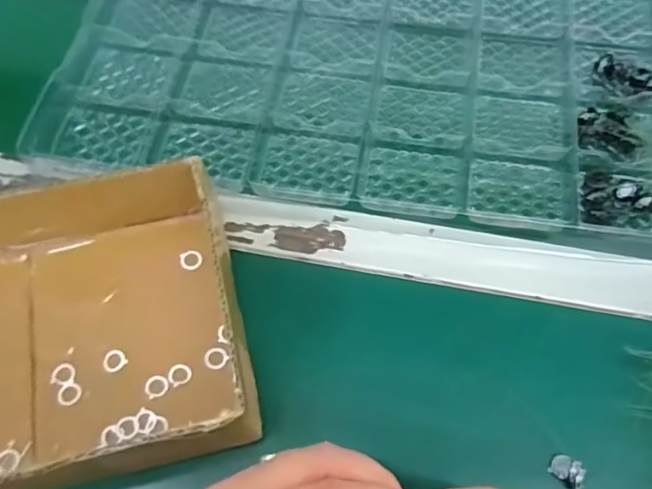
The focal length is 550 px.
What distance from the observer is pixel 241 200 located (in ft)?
1.22

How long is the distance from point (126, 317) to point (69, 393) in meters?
0.05

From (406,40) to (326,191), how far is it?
0.16m

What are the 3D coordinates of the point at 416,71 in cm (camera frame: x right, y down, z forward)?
(7.2, -13.2, 43.0)

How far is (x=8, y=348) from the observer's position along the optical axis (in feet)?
1.10

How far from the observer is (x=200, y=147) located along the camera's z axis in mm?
396

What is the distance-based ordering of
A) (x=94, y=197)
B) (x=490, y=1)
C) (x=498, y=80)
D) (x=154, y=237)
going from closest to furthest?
(x=94, y=197) < (x=154, y=237) < (x=498, y=80) < (x=490, y=1)

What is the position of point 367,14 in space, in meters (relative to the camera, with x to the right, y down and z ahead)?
(0.036, -0.182, 0.454)

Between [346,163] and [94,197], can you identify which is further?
[346,163]

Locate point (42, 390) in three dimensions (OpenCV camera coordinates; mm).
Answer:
(-160, 85, 326)

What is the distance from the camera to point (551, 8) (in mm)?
461

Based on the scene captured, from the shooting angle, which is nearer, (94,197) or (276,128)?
(94,197)

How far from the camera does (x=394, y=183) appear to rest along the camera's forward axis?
1.226 ft

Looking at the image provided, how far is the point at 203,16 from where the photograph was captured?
46.5 centimetres

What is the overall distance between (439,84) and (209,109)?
171 mm

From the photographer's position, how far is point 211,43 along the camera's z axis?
448mm

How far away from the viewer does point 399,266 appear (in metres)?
0.35

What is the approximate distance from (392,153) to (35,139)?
0.773ft

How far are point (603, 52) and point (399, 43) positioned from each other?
0.16 m

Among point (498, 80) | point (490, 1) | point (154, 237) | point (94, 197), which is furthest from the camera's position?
point (490, 1)

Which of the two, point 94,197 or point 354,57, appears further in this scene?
point 354,57

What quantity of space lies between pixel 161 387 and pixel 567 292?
9.93 inches

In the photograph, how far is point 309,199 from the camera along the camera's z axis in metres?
0.37
